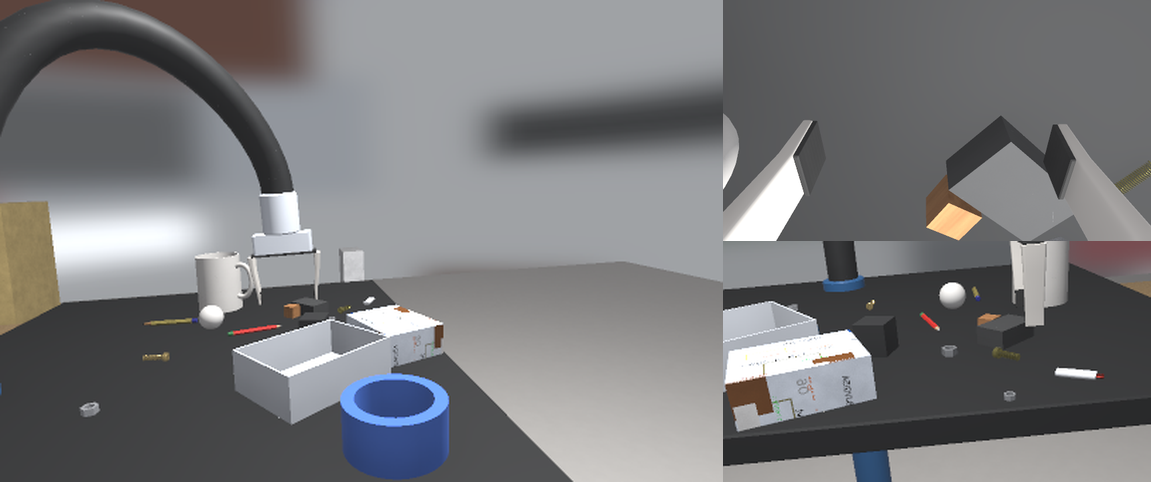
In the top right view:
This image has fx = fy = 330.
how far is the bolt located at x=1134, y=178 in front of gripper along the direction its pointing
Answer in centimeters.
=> 1.5 centimeters
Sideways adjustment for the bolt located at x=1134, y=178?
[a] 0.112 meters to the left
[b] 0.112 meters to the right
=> [b]
